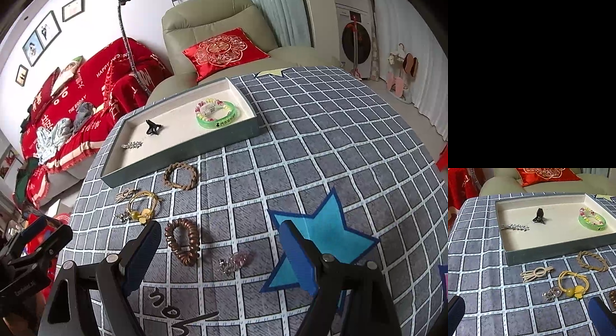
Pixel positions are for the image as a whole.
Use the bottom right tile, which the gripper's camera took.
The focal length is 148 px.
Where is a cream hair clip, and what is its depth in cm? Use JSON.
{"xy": [537, 274], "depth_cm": 24.2}
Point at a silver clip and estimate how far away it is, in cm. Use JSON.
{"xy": [516, 227], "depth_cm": 32.8}
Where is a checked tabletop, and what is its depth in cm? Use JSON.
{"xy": [500, 318], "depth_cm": 19.2}
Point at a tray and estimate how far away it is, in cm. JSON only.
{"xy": [562, 249], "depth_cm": 26.2}
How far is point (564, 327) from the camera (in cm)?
18.0
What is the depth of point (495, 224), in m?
0.353
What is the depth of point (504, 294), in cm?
22.1
